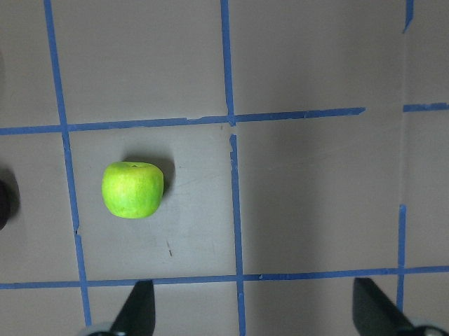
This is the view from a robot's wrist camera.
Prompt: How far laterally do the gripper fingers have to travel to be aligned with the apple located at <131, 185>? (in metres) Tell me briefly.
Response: For the apple located at <131, 185>: 0.130 m left.

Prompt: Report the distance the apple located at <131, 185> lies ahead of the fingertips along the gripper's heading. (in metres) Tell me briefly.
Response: 0.240 m ahead.

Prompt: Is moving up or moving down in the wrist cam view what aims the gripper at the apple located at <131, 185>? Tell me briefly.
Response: Up, in the camera frame.

